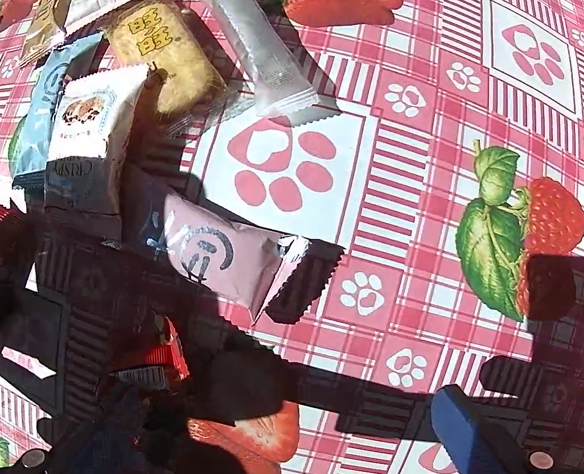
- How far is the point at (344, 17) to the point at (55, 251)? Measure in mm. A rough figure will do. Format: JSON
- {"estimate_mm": 291}
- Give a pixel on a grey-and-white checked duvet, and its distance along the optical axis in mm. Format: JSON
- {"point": null, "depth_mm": null}
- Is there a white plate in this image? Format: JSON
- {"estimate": false}
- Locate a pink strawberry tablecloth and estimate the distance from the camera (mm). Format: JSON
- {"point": [450, 87], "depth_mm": 234}
